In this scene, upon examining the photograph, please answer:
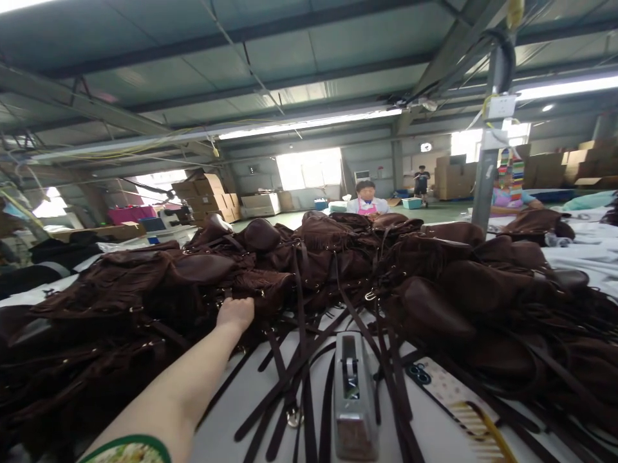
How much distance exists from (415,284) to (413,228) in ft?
1.649

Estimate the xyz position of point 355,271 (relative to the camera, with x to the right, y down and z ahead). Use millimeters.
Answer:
(176, 198, 748)

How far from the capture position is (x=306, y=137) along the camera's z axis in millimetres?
5543

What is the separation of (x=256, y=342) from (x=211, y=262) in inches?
13.60

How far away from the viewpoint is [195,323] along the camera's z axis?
581mm

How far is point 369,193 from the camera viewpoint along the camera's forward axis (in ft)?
5.958

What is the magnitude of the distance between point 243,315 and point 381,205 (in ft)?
6.232

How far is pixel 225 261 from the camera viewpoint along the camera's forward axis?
2.317 ft

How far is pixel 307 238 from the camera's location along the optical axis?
0.887m

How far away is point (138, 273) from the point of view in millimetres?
567

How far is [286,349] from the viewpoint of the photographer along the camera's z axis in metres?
0.575

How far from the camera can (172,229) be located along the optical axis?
2666 millimetres

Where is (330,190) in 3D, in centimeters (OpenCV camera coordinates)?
(75.7, -185.9, 679.3)

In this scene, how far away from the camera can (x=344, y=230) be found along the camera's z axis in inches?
32.53

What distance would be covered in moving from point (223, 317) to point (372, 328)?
41.5cm

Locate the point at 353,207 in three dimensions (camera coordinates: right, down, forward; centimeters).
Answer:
(44.9, -31.8, 195.1)
